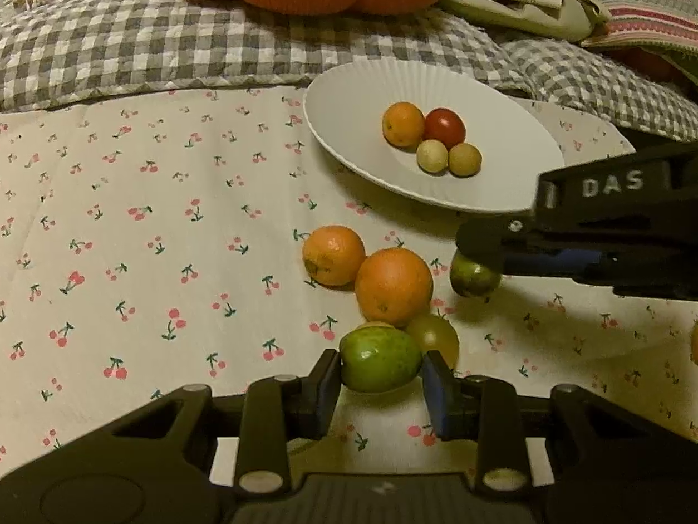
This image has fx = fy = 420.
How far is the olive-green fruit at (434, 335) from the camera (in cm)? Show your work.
Physical size ≈ 2.9 cm
Edges: (410, 322), (459, 350)
Apparent size = √((459 - 410)² + (350 - 322)²) = 56 px
Distance from the camera = focal length · physical size / apparent size = 420 · 2.9 / 56 = 21.8 cm
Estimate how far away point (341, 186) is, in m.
0.291
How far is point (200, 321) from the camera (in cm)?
20.3
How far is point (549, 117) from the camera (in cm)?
42.2
